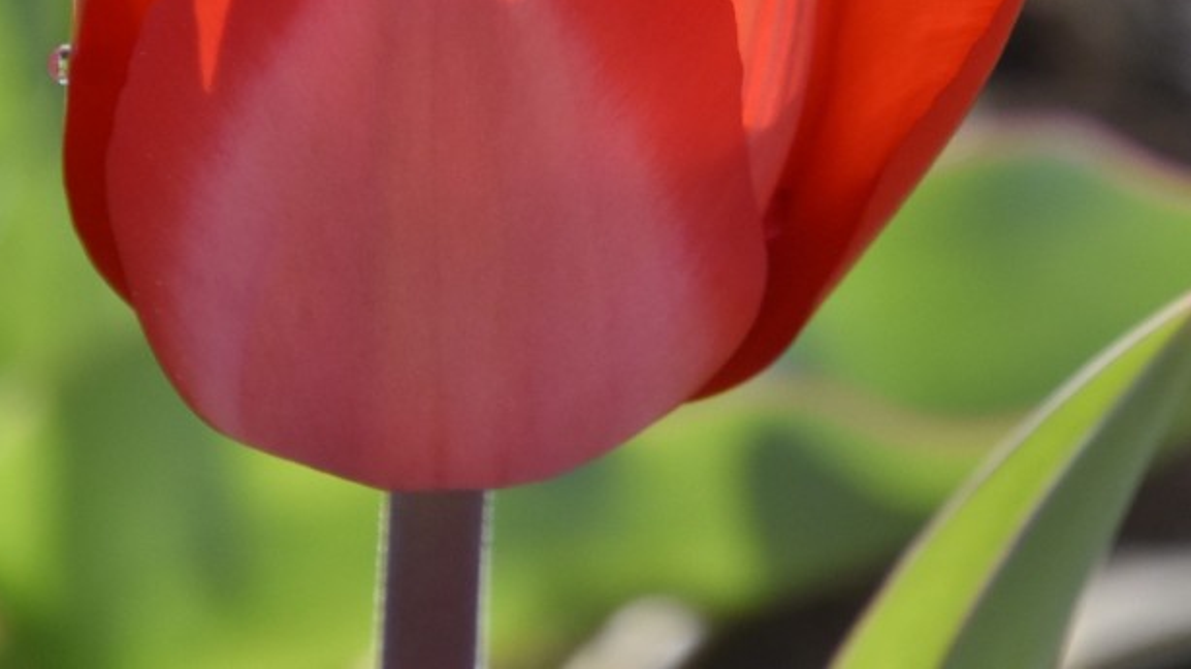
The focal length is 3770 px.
Do you think the flower stem at pixel (433,580) or the blurred green leaf at pixel (1118,260) is closer to the camera? Tell me briefly.
=> I'd say the flower stem.
For my lab report, what is the width of the flower stem at pixel (433,580)? Measure in mm. Tell me briefly.
=> About 6 millimetres across.
Give the 3D distance separating the green foliage at pixel (1034,516) and the flower stem at pixel (433,580). Measure in mm. Tell me briefly.
=> Looks like 34 millimetres.
